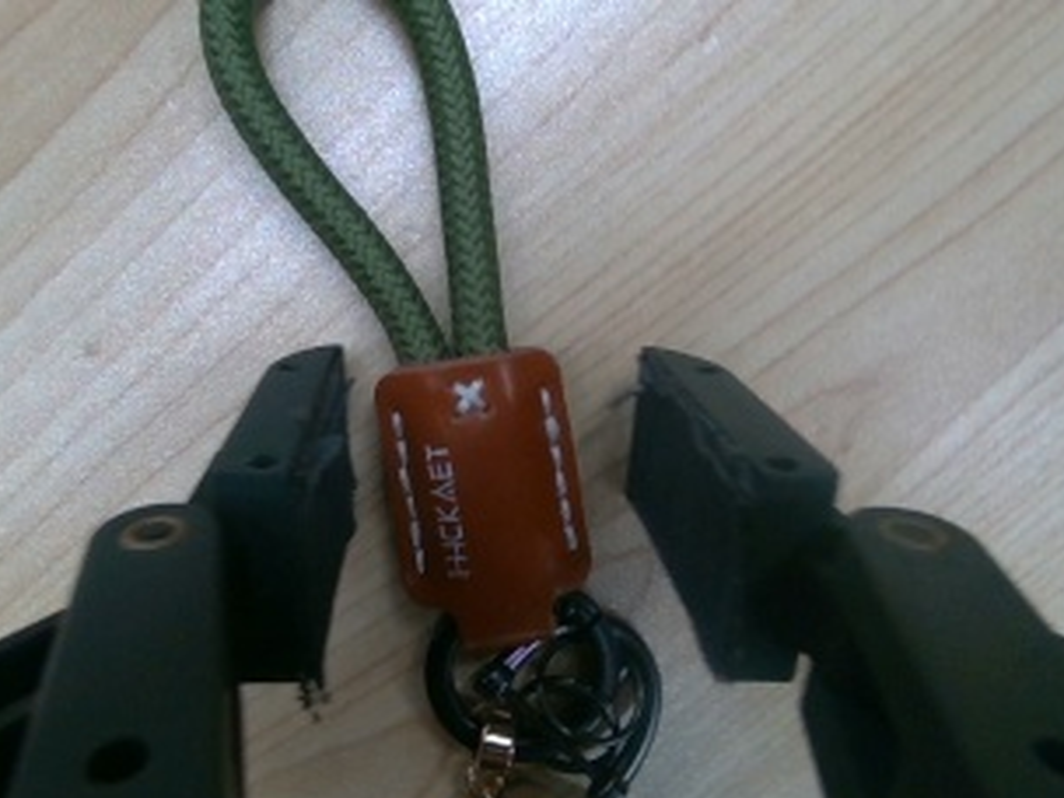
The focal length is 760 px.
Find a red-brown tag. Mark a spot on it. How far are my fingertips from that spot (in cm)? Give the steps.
Where the fingertips would meet: at (512, 433), depth ≈ 11.2 cm
Red-brown tag: at (474, 411), depth ≈ 9.9 cm
Forward = object depth - fingertip depth = 9.9 - 11.2 = -1.3 cm
Right of the fingertips ≈ -0.6 cm
Down from the fingertips ≈ -0.3 cm
Distance = sqrt(forward^2 + right^2 + down^2) = sqrt((-1.3)^2 + (-0.6)^2 + (-0.3)^2) = 1.5 cm
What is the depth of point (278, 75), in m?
0.11
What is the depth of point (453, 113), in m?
0.10
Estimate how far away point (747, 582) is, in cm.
7.4
